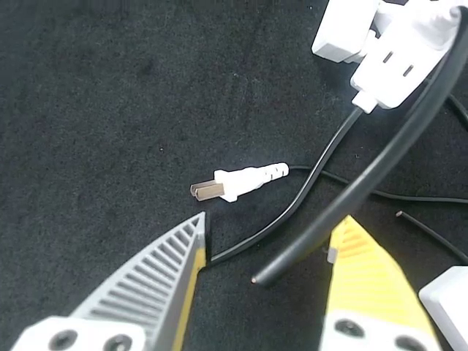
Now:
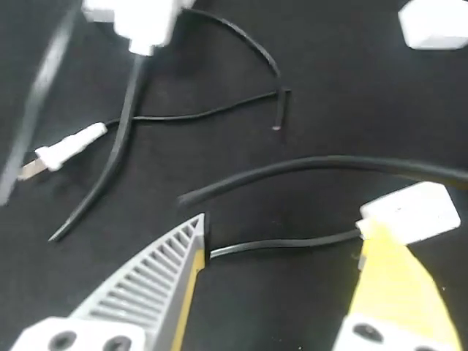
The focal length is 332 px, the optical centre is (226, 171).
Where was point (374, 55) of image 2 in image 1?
out of view
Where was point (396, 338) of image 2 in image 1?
on the gripper
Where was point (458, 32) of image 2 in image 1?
out of view
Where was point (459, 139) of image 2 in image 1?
out of view
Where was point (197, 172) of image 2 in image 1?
hidden
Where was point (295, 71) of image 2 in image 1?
out of view
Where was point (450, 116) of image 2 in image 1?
out of view
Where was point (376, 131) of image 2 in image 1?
out of view
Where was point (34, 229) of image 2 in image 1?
hidden
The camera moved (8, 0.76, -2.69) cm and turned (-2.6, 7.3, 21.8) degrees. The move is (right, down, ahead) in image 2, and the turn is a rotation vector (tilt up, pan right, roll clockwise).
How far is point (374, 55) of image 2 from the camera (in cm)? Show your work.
Same point in image 1: out of view, so can't triangulate
Depth: about 24.6 cm
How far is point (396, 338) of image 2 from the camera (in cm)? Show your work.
Same point in image 1: it moves with the camera, so can't triangulate
Depth: about 6.7 cm
